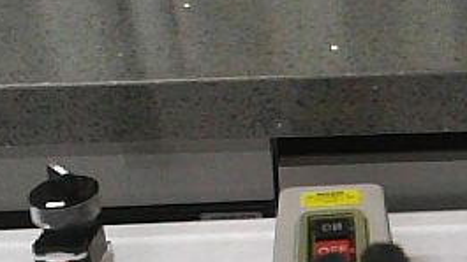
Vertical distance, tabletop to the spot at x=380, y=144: 4 cm
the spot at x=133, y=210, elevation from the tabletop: 0 cm
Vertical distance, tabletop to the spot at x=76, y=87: 9 cm
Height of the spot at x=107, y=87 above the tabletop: 9 cm
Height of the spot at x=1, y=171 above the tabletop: 4 cm
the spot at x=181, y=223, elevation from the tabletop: 0 cm
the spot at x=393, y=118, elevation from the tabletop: 7 cm
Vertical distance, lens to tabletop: 27 cm
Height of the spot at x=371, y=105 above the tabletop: 8 cm
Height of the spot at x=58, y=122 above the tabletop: 7 cm
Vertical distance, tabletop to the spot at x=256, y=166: 3 cm
